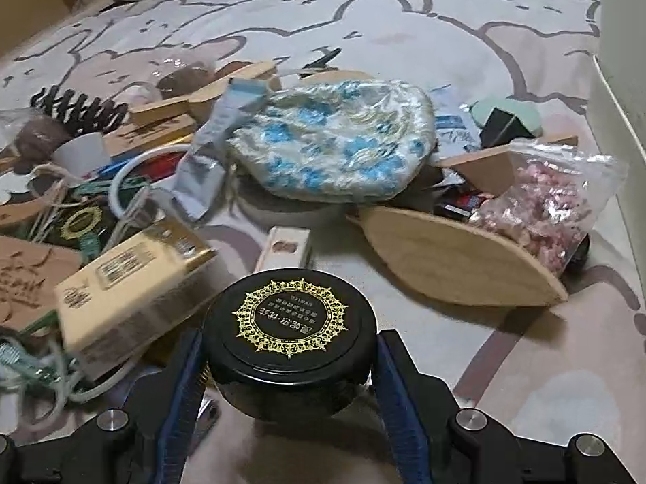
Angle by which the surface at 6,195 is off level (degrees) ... 25
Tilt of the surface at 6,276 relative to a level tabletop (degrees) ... 23
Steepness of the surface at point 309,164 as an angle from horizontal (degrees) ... 0
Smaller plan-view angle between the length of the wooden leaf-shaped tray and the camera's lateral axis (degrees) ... 37
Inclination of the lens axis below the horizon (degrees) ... 45
